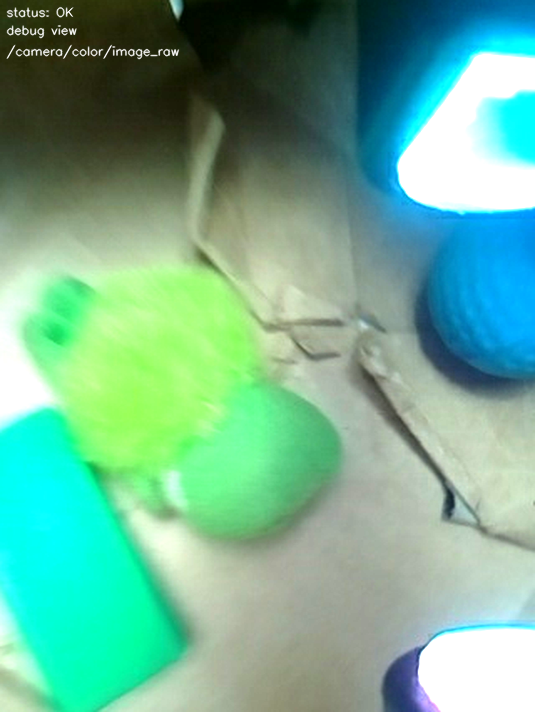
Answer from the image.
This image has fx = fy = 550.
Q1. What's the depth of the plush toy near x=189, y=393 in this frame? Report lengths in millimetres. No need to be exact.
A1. About 102 mm

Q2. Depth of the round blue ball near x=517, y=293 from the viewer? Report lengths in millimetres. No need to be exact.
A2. About 122 mm

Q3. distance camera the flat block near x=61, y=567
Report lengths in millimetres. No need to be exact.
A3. About 103 mm

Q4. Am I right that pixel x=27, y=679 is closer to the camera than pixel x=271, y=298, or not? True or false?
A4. True

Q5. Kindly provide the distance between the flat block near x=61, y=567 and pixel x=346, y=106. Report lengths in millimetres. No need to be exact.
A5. About 137 mm

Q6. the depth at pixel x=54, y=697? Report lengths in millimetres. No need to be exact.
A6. About 94 mm

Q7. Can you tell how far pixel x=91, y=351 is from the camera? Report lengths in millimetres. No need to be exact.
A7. About 103 mm

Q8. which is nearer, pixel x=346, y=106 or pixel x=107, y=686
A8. Pixel x=107, y=686

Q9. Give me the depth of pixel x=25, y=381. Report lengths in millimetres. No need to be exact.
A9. About 128 mm

